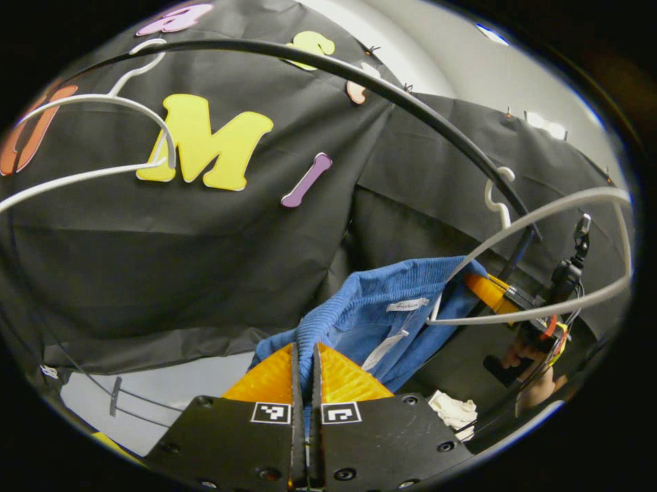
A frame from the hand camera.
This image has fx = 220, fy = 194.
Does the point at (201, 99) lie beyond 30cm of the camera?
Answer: Yes
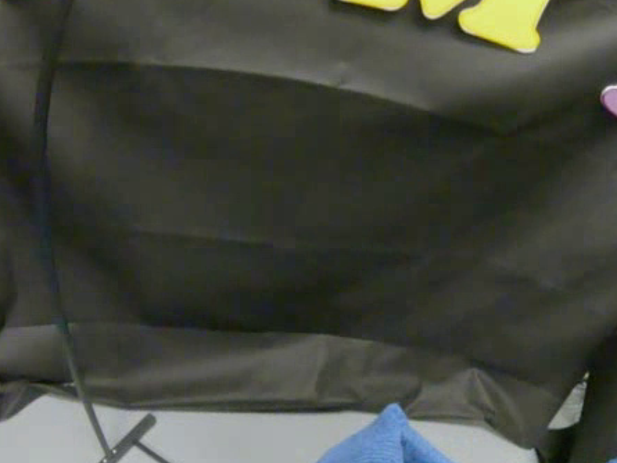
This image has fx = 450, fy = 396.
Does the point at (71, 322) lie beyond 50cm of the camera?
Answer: Yes
